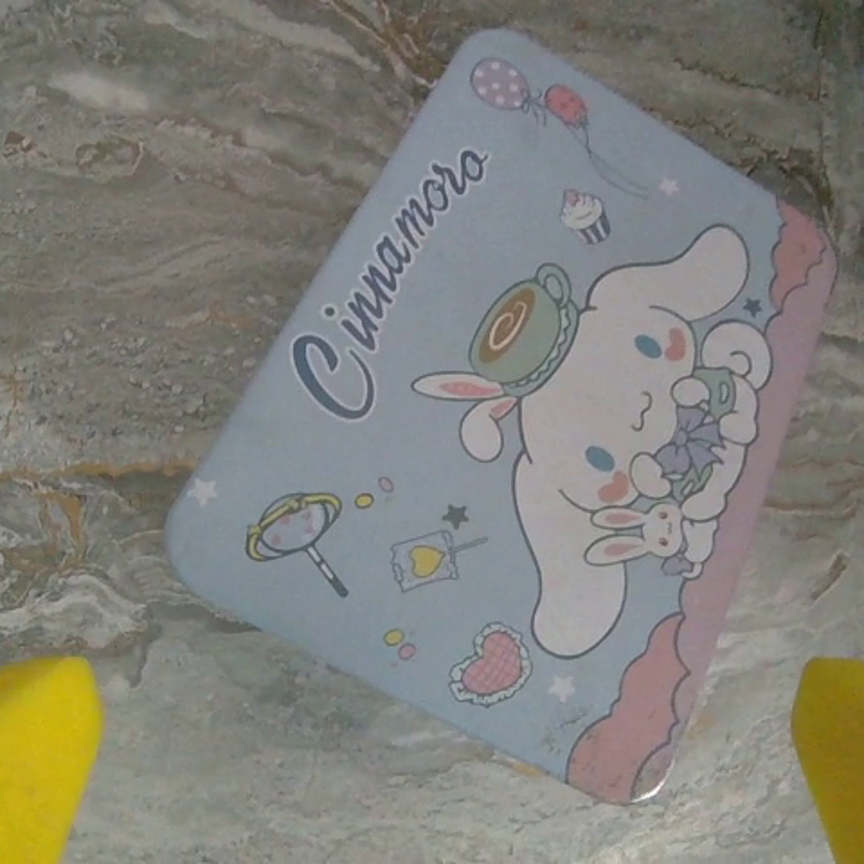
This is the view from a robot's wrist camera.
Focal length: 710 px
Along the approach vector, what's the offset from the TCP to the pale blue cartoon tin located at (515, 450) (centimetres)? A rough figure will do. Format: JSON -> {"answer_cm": 8}
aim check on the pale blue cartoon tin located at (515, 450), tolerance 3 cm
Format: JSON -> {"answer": true}
